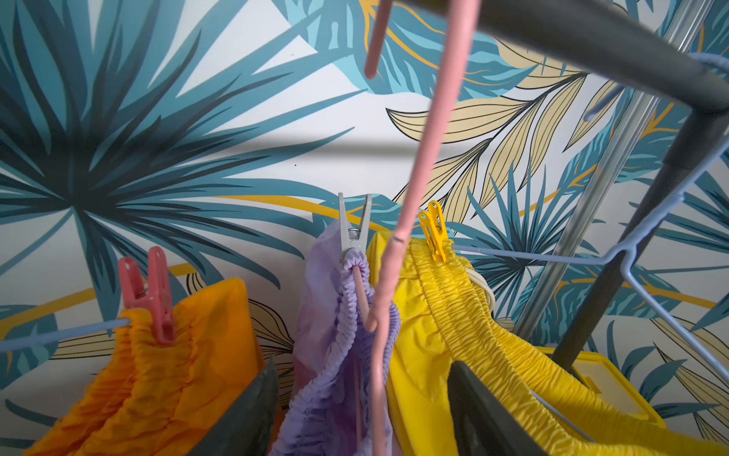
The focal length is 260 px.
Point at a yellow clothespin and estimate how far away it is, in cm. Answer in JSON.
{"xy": [434, 231], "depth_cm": 24.8}
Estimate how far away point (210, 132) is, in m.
0.274
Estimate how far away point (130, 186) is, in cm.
26.4
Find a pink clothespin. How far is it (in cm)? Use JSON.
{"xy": [147, 295], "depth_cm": 13.9}
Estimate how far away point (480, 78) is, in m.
0.383
